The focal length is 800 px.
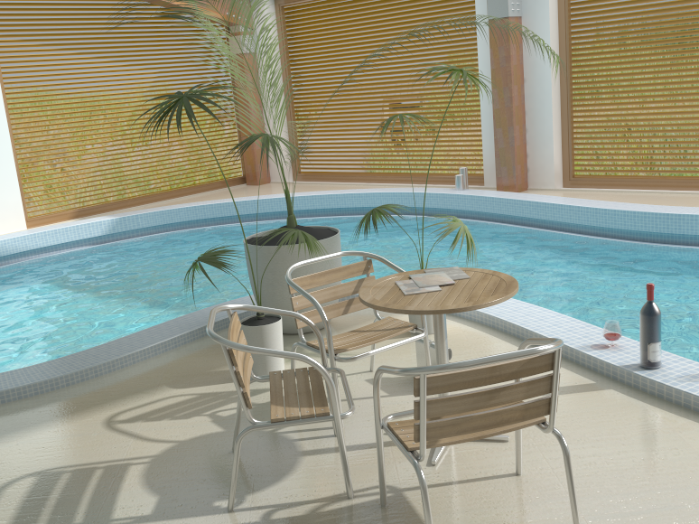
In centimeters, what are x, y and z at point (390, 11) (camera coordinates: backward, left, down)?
(-1201, -61, -375)

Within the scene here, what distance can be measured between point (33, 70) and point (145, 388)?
8217 mm

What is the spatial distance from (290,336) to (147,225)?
6.39 m

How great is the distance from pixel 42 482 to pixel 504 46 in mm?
8095

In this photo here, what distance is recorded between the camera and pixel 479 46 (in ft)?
34.7

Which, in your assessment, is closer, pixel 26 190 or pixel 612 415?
pixel 612 415

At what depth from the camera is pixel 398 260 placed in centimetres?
840

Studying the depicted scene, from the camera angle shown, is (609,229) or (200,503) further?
(609,229)

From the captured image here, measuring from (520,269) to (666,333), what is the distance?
2.17 meters

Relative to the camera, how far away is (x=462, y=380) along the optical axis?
8.77 feet

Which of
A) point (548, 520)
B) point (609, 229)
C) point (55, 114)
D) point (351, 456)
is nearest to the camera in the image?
point (548, 520)

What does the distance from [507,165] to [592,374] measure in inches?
252

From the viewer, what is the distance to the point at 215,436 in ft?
12.9

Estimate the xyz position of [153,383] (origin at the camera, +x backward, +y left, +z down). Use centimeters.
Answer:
(-473, 116, 72)

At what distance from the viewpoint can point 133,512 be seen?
10.7 feet

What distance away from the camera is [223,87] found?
4126mm

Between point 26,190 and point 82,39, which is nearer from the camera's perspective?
point 82,39

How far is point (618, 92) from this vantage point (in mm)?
9977

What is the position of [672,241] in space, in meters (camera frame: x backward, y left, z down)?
(-8.03, -3.23, -0.20)

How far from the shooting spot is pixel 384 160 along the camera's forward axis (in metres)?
12.7

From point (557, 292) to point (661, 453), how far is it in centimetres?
345

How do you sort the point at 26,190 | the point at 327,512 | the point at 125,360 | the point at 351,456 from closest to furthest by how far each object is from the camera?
1. the point at 327,512
2. the point at 351,456
3. the point at 125,360
4. the point at 26,190

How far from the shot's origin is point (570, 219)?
8.84 m
